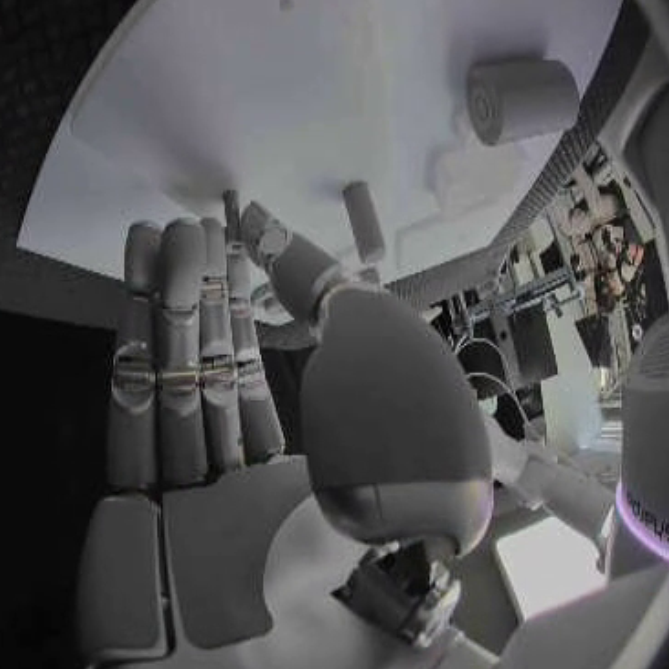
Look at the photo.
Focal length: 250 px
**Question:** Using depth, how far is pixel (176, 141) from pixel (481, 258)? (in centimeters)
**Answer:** The 3D distance between pixel (176, 141) and pixel (481, 258) comes to 48.2 centimetres.

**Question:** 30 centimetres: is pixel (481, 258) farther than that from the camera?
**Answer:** Yep.

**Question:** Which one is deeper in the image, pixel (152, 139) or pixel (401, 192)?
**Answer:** Ranking pixel (401, 192) and pixel (152, 139) by depth, the farther comes out as pixel (401, 192).

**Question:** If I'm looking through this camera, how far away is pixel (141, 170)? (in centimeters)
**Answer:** The z-distance from the camera to pixel (141, 170) is 7.3 centimetres.

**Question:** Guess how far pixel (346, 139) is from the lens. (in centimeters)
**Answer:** In camera coordinates, pixel (346, 139) has a depth of 10.4 centimetres.

